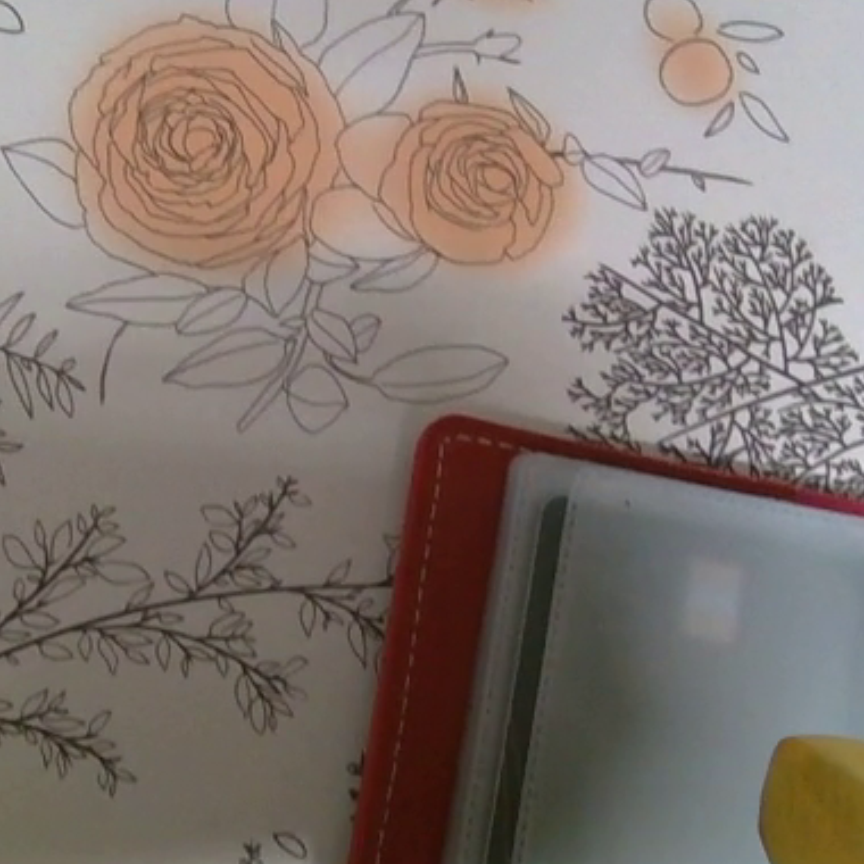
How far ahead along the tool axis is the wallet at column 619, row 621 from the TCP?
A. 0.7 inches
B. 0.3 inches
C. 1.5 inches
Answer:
C
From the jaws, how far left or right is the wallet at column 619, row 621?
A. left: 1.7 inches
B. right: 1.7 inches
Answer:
B
